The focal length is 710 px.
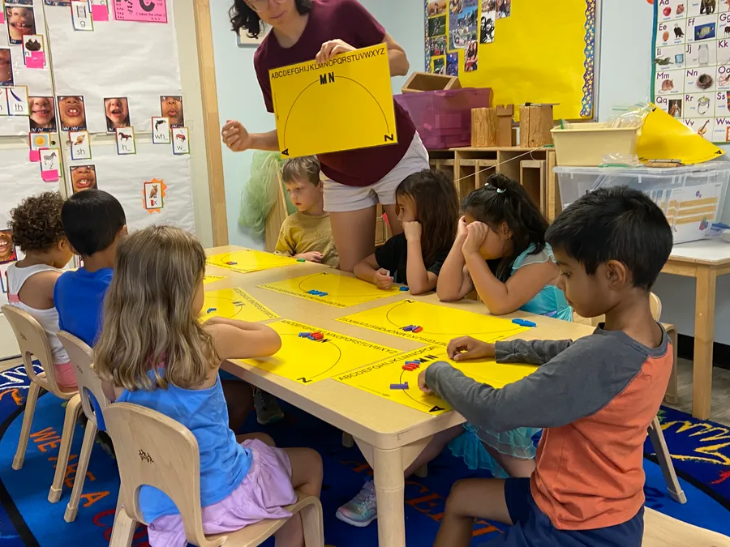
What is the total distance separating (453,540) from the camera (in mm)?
1375

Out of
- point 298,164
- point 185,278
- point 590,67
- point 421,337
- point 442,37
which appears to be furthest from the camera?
point 442,37

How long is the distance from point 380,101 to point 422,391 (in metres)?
0.99

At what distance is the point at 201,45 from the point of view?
4.16 meters

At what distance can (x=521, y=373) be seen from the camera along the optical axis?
1411 mm

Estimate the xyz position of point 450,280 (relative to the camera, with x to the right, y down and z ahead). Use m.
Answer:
(0.24, 0.02, 2.00)

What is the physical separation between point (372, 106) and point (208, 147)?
8.03ft

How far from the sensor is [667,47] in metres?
3.22

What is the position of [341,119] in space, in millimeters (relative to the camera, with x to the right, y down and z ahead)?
(-70, -465, 2145)

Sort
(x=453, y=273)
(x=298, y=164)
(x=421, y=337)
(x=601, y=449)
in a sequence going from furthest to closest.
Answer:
(x=298, y=164) > (x=453, y=273) > (x=421, y=337) > (x=601, y=449)

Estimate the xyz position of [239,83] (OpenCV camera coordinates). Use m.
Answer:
(-0.77, -1.17, 4.37)

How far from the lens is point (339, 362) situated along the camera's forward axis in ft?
5.03

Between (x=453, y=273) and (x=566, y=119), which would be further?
(x=566, y=119)

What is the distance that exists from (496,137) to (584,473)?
2.78 meters

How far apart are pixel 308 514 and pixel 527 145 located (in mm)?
2490

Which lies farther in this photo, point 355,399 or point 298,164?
point 298,164

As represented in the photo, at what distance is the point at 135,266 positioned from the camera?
4.48ft

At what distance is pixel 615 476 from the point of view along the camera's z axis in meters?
1.16

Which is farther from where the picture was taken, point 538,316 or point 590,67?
point 590,67

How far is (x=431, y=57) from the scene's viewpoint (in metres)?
4.51

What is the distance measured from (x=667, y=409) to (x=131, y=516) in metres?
2.10

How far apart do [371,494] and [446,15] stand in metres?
3.24

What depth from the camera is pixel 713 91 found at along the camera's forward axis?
10.1ft
